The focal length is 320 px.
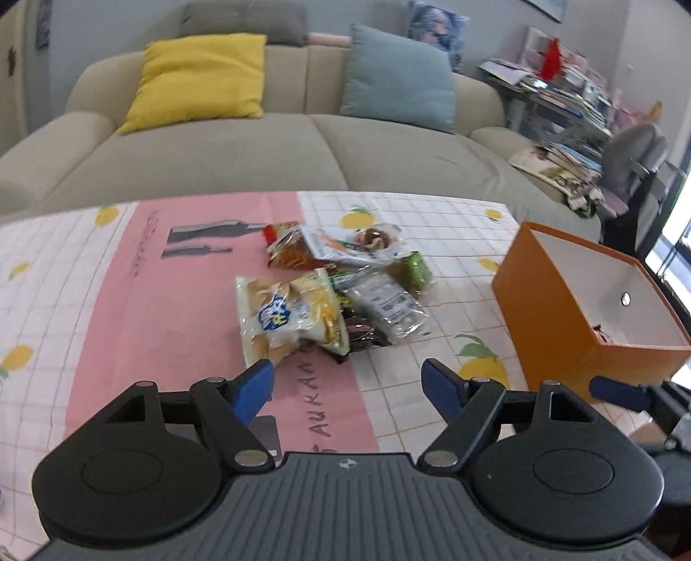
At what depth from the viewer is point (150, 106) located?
0.713 metres

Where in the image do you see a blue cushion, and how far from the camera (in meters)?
(397, 78), 0.993 meters

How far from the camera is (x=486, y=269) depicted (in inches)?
18.96

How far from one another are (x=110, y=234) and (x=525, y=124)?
183.7 cm

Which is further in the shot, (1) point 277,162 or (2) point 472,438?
(1) point 277,162

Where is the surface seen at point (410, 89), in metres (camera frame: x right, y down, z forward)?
(0.234, -0.741, 1.014)

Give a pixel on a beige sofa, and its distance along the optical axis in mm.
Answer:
(302, 147), 734 mm

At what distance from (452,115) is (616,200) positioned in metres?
0.842

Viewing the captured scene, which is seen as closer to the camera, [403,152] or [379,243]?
[379,243]

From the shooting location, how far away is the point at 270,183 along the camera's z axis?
58.7 centimetres

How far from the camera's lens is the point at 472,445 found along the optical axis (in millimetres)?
64

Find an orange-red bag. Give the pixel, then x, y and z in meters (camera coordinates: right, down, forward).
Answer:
[287,248], at (-0.070, -0.048, 0.372)

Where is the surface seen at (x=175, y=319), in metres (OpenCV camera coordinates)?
(-0.187, 0.032, 0.314)

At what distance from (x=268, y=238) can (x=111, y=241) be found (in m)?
0.255

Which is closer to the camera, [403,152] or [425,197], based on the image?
[425,197]

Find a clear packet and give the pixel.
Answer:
[385, 307]

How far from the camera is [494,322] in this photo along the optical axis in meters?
0.396

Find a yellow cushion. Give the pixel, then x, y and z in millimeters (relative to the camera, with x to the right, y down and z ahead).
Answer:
(199, 78), at (-458, -656, 763)

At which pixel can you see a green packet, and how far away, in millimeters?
(415, 270), 384 millimeters

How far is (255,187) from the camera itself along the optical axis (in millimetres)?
569

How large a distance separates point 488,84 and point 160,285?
1.737m

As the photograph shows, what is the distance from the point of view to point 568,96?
3.082 feet

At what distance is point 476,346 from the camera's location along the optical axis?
0.359 metres
